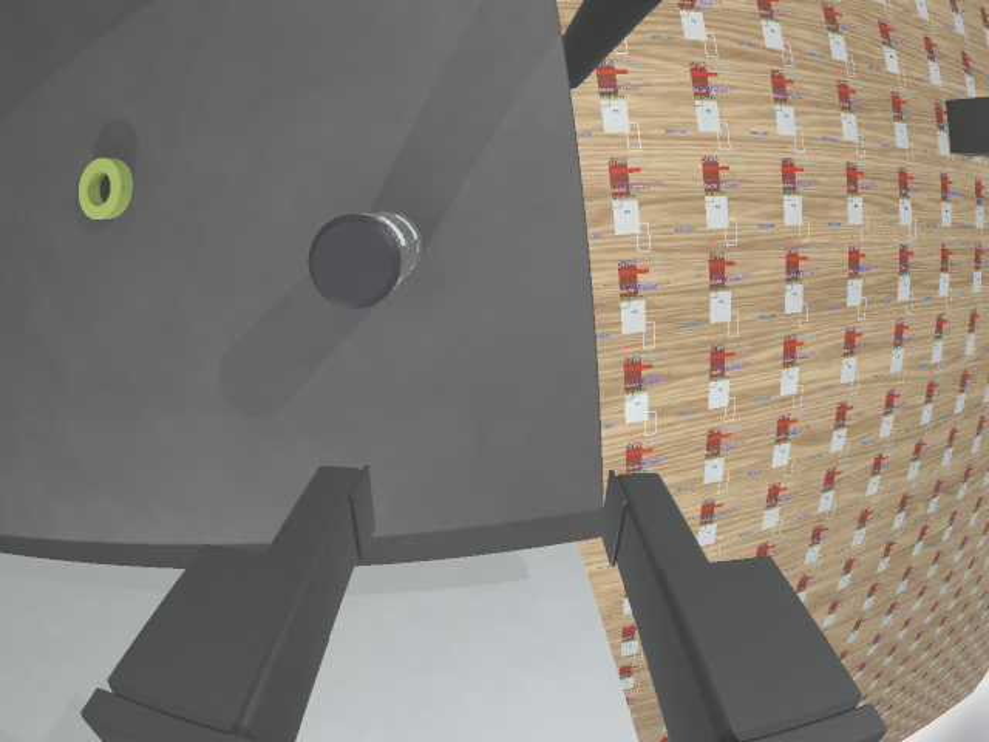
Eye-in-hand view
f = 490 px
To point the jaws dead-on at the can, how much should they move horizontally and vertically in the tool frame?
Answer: left: 6.9 centimeters, then up: 4.4 centimeters
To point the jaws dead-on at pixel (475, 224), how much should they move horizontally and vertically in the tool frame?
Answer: left: 1.4 centimeters, then up: 5.8 centimeters
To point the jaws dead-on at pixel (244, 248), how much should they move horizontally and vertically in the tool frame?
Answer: left: 21.0 centimeters, then up: 4.9 centimeters
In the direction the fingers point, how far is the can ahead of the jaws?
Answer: 16.1 centimeters
